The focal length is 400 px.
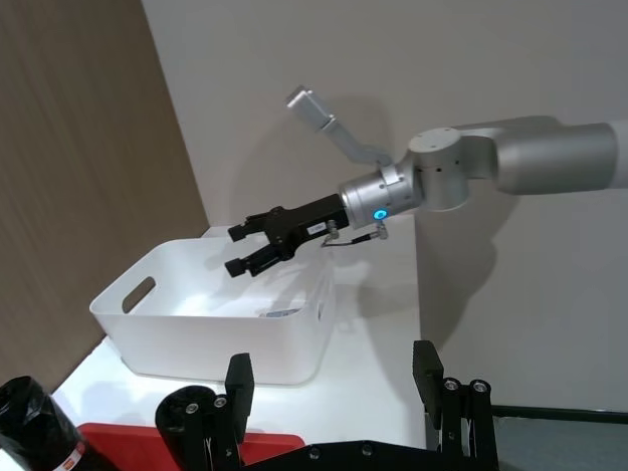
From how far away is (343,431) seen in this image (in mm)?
424

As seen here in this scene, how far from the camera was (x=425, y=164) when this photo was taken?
42.4 cm

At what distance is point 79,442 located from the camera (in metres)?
0.339

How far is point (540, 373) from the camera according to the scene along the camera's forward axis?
101.5cm

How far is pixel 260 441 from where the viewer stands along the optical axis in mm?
347

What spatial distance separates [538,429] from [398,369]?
881 mm

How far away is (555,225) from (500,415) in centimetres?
61.0

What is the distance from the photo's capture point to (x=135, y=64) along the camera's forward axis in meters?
0.726

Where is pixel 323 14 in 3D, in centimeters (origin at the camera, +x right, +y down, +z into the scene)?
(1.6, -39.4, 69.7)

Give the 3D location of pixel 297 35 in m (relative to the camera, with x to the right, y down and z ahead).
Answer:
(-0.030, -0.368, 0.721)

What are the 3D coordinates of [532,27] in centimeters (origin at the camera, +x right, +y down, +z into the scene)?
(36.6, -34.9, 65.2)

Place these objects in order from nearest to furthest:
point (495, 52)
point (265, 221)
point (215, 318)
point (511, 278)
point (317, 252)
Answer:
point (215, 318) < point (265, 221) < point (317, 252) < point (495, 52) < point (511, 278)

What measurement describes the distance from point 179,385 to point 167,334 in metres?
0.088

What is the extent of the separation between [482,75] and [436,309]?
54.6 cm

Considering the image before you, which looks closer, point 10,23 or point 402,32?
point 10,23

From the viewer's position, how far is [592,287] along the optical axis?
87.6 cm

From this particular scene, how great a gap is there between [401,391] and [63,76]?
0.639 metres

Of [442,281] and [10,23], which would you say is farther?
[442,281]

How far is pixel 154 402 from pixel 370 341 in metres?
0.288

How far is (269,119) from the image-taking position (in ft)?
2.650

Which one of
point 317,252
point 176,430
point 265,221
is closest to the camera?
point 176,430

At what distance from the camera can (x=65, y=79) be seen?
0.580 m
